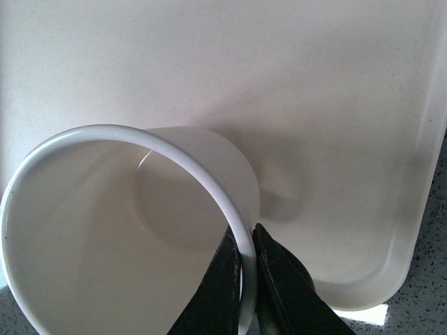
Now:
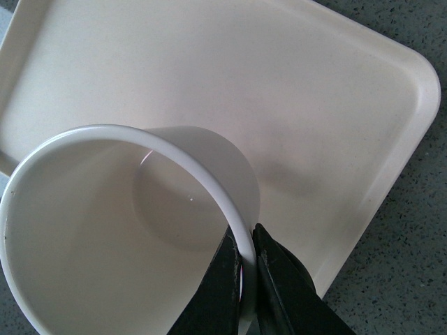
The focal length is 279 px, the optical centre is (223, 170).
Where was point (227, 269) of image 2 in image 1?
on the gripper
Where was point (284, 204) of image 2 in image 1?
[326, 163]
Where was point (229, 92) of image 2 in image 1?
[213, 60]
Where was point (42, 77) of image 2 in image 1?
[18, 127]
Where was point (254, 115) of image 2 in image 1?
[252, 74]
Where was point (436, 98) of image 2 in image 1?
out of view
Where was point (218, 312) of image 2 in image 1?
on the gripper
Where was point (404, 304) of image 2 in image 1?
out of view
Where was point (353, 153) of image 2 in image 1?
[389, 71]
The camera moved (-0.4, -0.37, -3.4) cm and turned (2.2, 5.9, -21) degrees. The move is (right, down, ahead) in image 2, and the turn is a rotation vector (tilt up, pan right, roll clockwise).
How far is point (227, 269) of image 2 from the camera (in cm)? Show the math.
In image 1: it moves with the camera, so can't triangulate
Depth by eye ≈ 7.4 cm
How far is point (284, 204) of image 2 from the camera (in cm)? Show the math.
In image 1: (326, 163)
Lens distortion: small
With the camera's turn undone = (326, 163) rotated by (-2.2, -5.9, 21) degrees = (289, 205)
Parallax in x = 289 - 284 = 5 px, too small to triangulate
Depth by eye ≈ 20.7 cm
